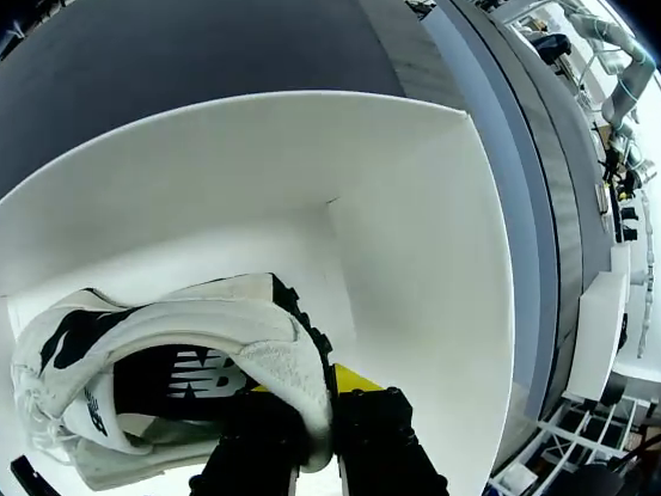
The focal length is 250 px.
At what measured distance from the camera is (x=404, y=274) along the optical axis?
0.12 m

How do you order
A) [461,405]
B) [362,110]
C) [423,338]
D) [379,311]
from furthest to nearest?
[379,311] > [423,338] > [461,405] > [362,110]

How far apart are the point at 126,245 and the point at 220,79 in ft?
0.55

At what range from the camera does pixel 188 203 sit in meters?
0.10

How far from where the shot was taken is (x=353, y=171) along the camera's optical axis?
118 millimetres

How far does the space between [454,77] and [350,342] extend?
1.291 ft

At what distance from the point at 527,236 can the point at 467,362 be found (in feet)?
1.55

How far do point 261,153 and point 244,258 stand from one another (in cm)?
11.4

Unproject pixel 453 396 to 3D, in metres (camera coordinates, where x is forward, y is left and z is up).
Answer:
(0.095, -0.060, -0.069)

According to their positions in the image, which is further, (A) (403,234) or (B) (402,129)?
(A) (403,234)

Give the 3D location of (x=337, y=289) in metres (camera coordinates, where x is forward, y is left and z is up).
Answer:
(0.198, -0.006, -0.033)

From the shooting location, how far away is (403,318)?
0.13 m

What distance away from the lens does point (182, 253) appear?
162 millimetres

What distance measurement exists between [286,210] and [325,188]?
0.05 m

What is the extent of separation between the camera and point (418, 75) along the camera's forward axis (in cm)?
25.7

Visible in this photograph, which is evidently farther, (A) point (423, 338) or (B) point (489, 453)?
(A) point (423, 338)

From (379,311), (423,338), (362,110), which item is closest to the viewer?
(362,110)

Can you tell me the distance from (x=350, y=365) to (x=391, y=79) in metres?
0.30

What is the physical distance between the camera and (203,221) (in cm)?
14.2

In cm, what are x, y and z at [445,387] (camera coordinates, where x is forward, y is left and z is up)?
(10.1, -5.8, -6.7)

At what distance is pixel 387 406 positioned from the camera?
0.07 meters

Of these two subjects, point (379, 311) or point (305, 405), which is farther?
point (379, 311)

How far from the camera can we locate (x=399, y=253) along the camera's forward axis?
124 mm
